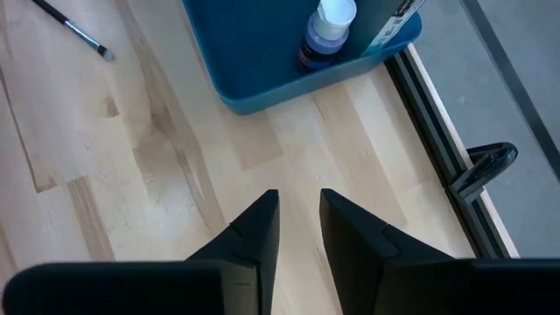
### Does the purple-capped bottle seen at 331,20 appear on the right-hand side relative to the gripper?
yes

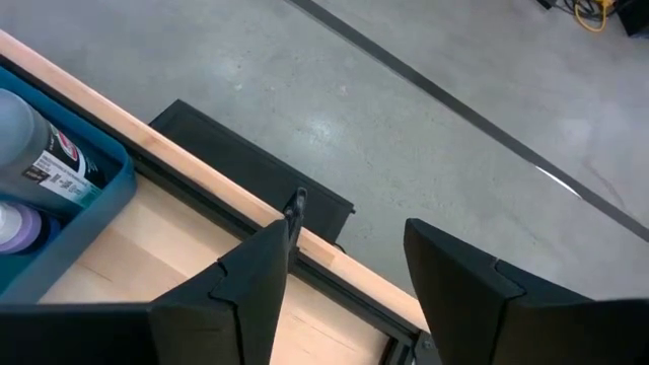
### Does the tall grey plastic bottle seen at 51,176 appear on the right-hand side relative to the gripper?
no

